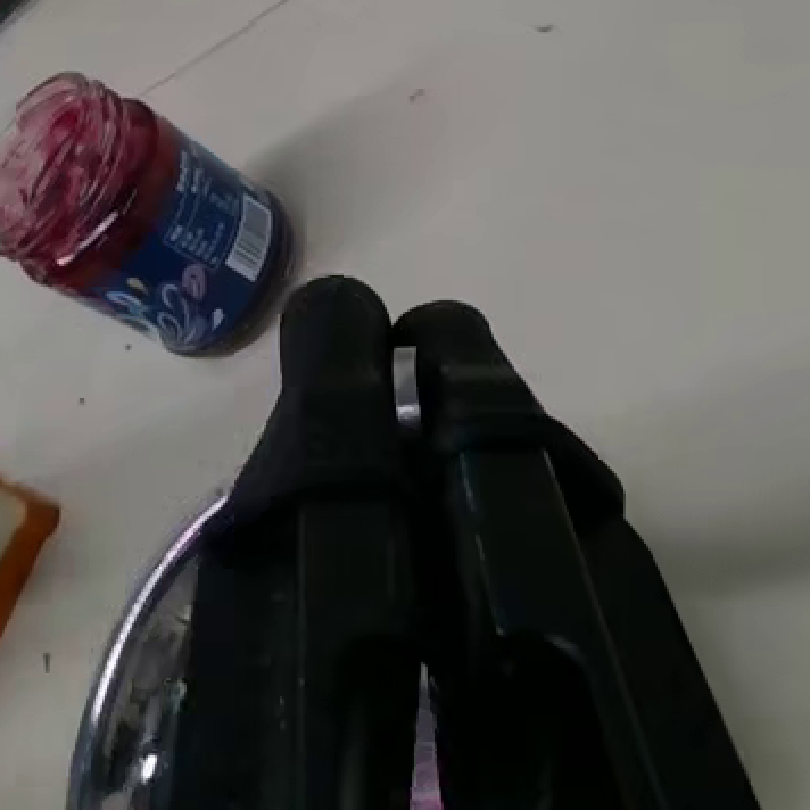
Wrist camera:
Q1. The jam located at (96, 196): how long?
A1. 9.0 centimetres

Q2. Is the jam located at (96, 196)'s width under 3 centimetres? (yes/no)
A2. no

Q3. Work out how far the jam located at (96, 196) is from the camera's viewpoint.
A3. 22.9 centimetres

